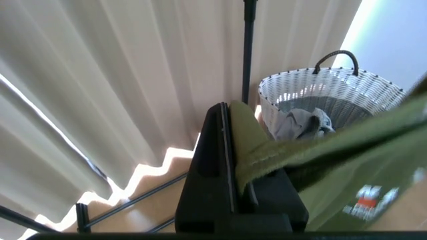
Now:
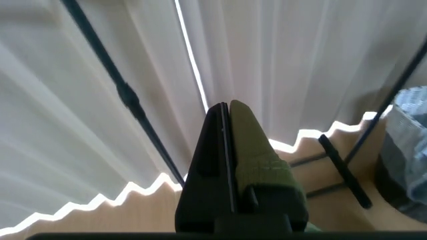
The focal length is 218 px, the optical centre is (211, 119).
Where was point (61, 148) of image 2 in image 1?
out of view
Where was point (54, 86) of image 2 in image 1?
out of view
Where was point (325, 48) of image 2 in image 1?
[180, 41]
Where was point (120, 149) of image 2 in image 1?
out of view
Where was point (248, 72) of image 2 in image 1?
[88, 73]
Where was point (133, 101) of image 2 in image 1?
out of view
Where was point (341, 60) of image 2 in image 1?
[204, 54]
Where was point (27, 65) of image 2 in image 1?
out of view
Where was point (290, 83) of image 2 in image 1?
[154, 83]
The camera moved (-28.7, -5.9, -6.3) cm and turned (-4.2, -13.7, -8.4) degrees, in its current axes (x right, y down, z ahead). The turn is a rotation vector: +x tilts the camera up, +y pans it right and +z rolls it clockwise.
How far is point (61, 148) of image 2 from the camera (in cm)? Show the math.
In image 1: out of view, so can't triangulate
Depth ≈ 81.0 cm
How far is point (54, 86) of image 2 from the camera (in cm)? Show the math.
In image 1: out of view, so can't triangulate
Depth ≈ 56.5 cm
